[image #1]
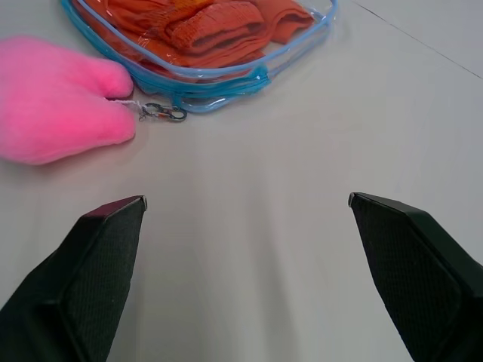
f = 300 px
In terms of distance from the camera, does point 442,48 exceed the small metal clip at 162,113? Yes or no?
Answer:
yes
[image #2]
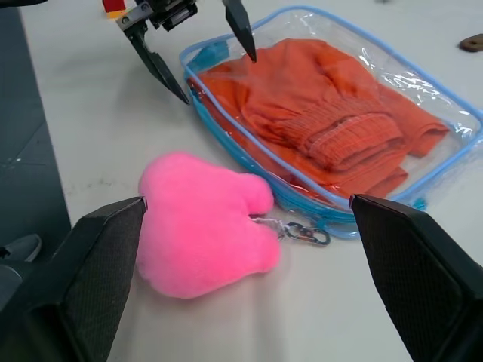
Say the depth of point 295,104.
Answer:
27.1 centimeters
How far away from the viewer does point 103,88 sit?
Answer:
34.3 centimeters
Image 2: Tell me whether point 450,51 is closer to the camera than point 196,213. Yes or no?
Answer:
no
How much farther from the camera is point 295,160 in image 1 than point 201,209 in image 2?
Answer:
4.1 centimeters
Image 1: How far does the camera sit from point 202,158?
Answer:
21.6 centimeters
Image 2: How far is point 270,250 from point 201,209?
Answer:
5.3 centimeters
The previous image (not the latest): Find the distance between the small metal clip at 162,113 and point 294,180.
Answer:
11.2 centimeters
